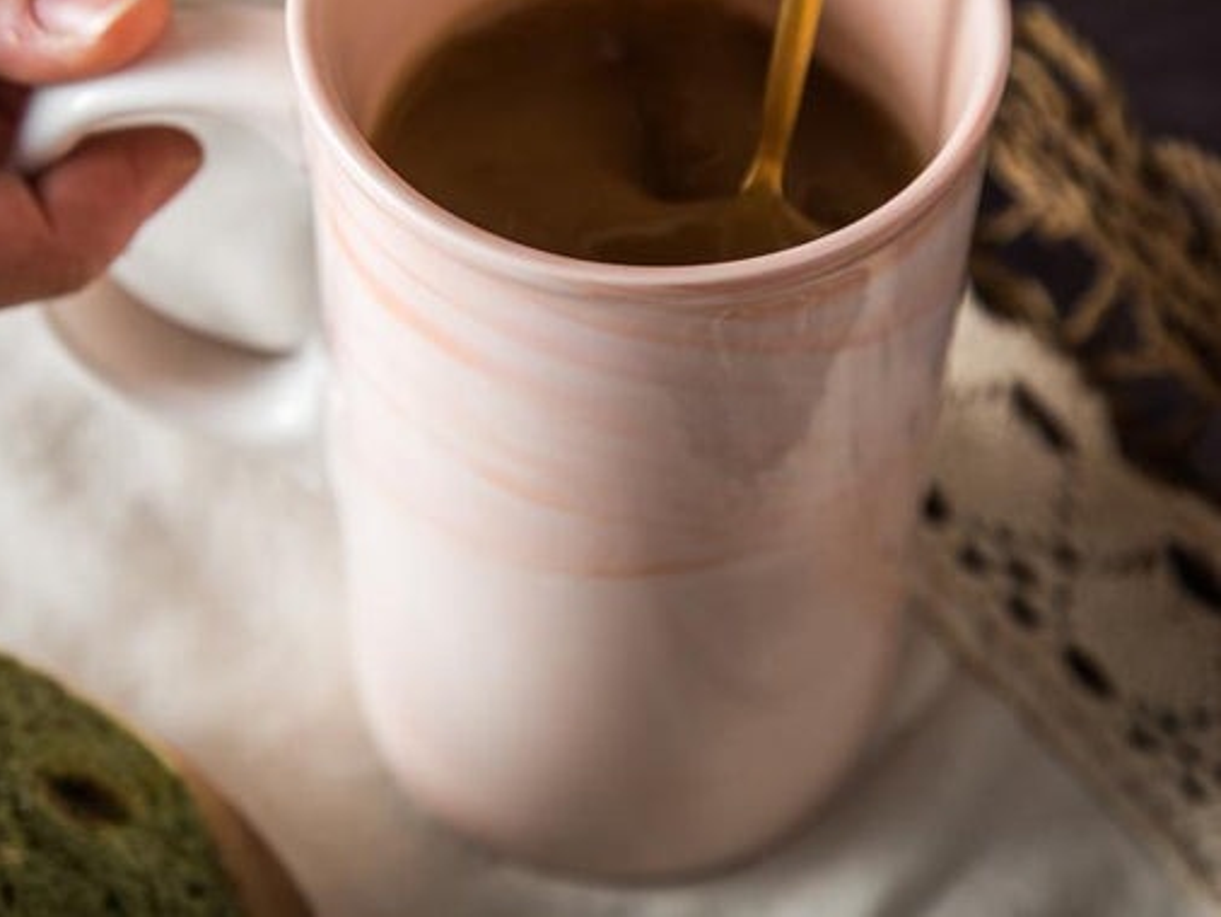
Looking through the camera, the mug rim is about 15 inches away.
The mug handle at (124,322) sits 18 inches from the camera.
